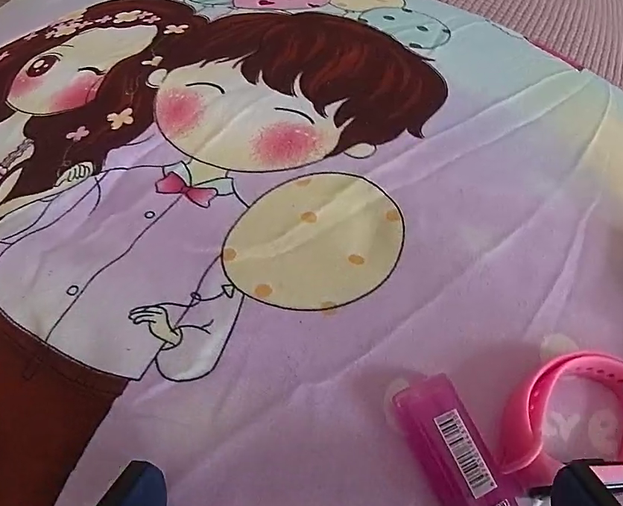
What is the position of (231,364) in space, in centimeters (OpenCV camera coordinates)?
(-2.5, 3.3, 13.5)

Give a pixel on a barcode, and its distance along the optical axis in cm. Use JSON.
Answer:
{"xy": [466, 451], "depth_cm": 11.4}

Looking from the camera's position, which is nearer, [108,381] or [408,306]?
[108,381]

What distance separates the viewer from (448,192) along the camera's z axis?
0.594 ft

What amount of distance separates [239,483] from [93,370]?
0.058 metres

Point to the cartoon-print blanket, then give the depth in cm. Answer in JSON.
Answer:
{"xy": [284, 360], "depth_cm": 13.7}

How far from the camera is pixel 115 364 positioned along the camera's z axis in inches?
5.18

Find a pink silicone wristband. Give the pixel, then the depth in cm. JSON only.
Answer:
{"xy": [574, 412], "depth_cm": 13.2}

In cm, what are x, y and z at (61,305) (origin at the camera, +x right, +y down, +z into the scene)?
(-8.7, 1.5, 14.2)

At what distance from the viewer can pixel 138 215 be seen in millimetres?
169

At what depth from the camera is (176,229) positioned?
16.6cm

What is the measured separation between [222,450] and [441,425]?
0.207ft

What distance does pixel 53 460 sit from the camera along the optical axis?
0.367 ft

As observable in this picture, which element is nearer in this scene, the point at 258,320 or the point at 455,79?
the point at 258,320

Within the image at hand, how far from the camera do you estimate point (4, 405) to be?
12.0 centimetres

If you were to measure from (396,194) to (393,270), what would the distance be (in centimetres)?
3.5

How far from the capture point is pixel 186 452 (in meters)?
0.117

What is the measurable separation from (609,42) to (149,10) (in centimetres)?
39.5

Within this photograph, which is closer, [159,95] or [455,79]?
[159,95]

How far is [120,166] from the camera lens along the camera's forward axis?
0.184 m
